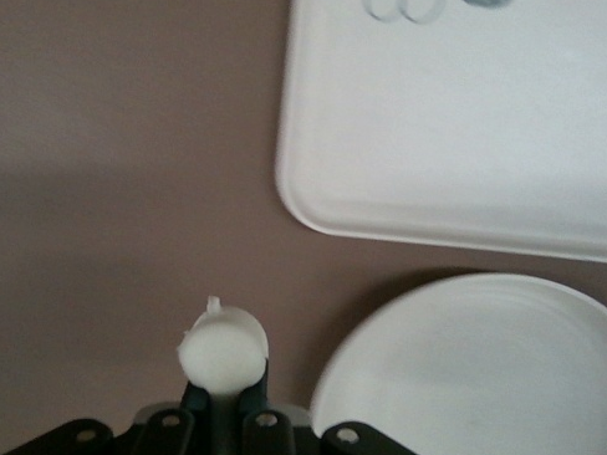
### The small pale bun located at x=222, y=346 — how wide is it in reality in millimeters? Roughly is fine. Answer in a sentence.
My estimate is 24 millimetres.

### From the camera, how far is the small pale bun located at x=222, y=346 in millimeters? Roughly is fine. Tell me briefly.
Approximately 131 millimetres.

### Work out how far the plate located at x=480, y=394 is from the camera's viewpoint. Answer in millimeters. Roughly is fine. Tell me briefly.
Depth: 284 millimetres.

